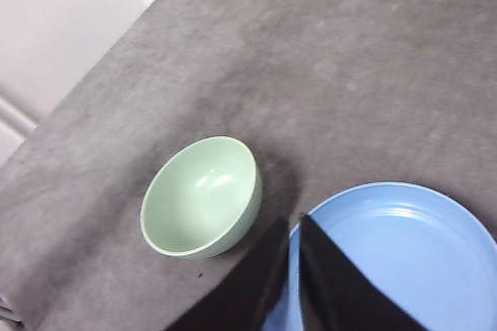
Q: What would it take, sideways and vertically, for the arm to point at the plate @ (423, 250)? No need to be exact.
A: right by 112 millimeters / down by 176 millimeters
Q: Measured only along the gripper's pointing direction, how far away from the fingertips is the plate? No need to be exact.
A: 226 millimeters
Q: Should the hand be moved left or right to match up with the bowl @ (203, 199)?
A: left
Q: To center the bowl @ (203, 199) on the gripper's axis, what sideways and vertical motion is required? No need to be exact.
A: left by 102 millimeters / down by 205 millimeters
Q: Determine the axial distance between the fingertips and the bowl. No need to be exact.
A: 358 millimeters
